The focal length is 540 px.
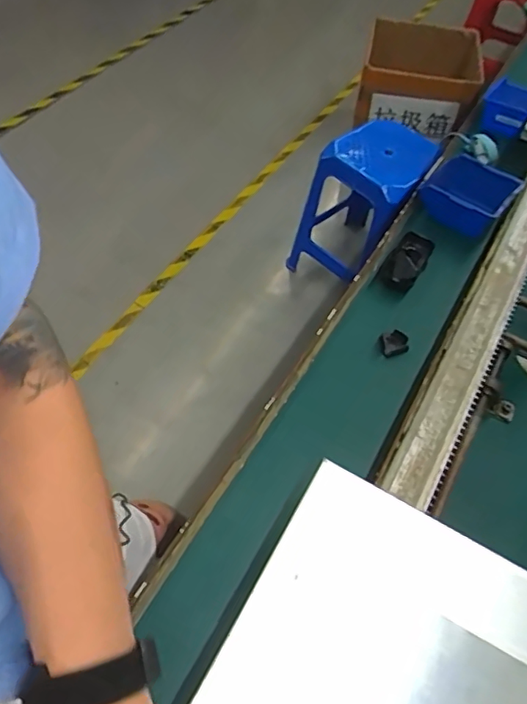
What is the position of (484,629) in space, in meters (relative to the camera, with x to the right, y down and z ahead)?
(0.188, 0.235, 0.460)

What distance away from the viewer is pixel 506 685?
0.43 m

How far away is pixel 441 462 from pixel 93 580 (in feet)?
1.31

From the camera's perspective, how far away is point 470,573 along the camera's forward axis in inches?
19.00

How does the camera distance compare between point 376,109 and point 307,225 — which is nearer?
point 307,225

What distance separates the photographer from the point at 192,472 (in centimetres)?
132.5

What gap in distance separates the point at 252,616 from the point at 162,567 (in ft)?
0.44

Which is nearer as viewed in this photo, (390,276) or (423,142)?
(390,276)

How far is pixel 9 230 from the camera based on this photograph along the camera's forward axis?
0.28 m

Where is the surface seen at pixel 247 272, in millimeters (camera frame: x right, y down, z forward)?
(-56, -283, 1925)

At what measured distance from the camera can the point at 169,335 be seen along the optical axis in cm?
159.4

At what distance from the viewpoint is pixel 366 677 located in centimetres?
43.3

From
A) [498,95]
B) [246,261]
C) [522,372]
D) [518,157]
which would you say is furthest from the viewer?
[246,261]

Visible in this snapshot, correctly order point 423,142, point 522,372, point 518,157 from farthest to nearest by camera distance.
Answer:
point 423,142, point 518,157, point 522,372

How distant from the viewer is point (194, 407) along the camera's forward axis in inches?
55.49

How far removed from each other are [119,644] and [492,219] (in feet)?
2.71

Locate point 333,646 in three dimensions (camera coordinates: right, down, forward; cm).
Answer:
(5.8, 24.2, 44.7)

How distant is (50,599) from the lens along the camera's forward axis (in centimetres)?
28.5

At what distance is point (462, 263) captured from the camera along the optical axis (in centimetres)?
84.4

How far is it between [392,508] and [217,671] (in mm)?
209

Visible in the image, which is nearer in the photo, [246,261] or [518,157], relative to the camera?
[518,157]

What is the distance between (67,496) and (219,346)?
4.235 feet

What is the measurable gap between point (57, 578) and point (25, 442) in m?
0.07
